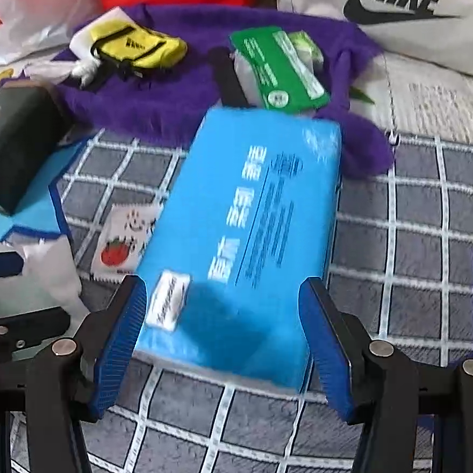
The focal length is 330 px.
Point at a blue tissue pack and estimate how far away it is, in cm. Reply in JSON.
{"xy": [246, 222], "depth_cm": 15.5}
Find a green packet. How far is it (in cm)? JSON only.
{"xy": [288, 86], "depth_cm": 26.5}
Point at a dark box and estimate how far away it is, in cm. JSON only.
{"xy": [1, 151], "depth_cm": 23.3}
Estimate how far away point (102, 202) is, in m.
0.25
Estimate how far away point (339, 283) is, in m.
0.19
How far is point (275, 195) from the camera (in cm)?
16.2
